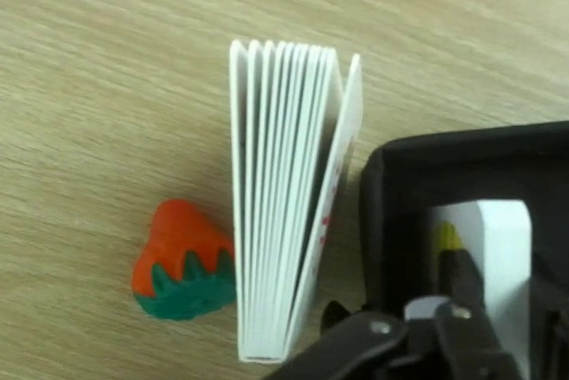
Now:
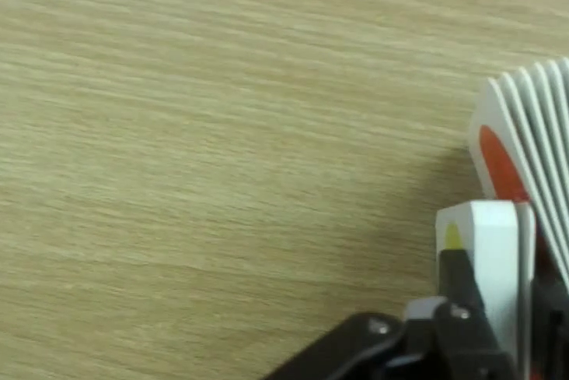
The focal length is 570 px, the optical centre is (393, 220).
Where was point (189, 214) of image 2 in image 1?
out of view
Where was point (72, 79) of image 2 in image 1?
out of view
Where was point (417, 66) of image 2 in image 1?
[221, 30]
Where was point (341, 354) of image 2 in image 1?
on the gripper
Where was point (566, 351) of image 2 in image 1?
on the gripper
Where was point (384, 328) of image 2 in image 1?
on the gripper
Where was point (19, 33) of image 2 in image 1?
out of view
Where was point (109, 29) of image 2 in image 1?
out of view
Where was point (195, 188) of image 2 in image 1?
out of view
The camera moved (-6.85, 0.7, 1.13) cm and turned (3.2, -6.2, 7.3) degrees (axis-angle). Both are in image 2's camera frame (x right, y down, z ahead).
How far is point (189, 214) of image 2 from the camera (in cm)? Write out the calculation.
Match in image 1: out of view, so can't triangulate
Depth ≈ 26.0 cm
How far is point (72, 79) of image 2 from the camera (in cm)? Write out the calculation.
Match in image 1: out of view, so can't triangulate
Depth ≈ 26.7 cm
